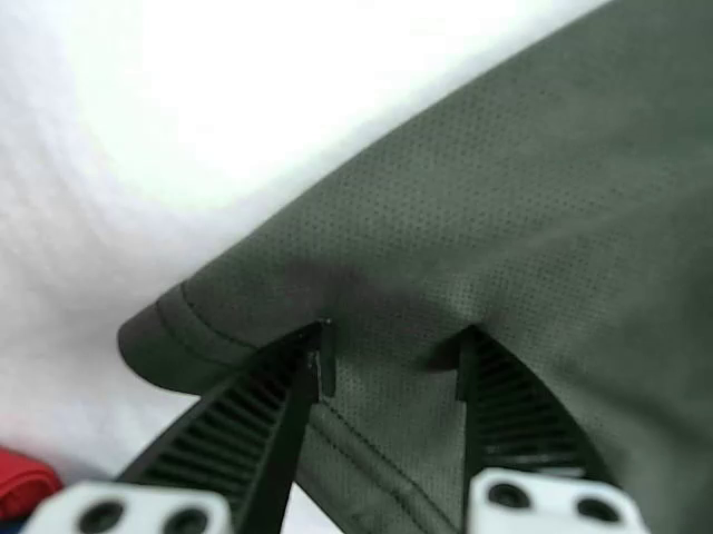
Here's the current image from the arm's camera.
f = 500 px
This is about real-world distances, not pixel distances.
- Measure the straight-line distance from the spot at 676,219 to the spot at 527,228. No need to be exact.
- 4 cm.
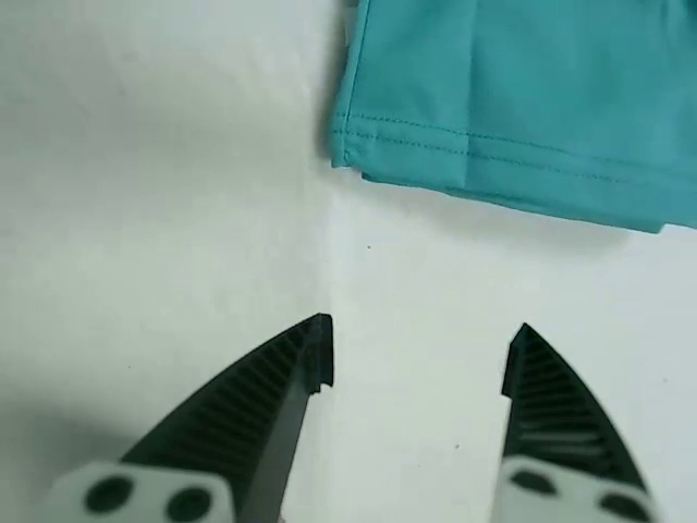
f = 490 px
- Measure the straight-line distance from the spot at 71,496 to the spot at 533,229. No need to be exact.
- 19 cm.
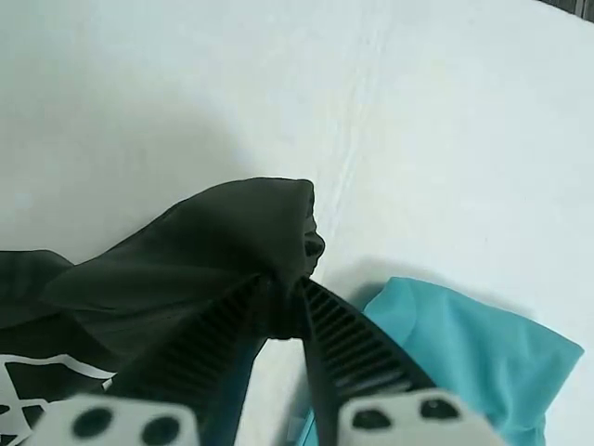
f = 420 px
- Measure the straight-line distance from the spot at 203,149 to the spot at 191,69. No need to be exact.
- 5 cm.
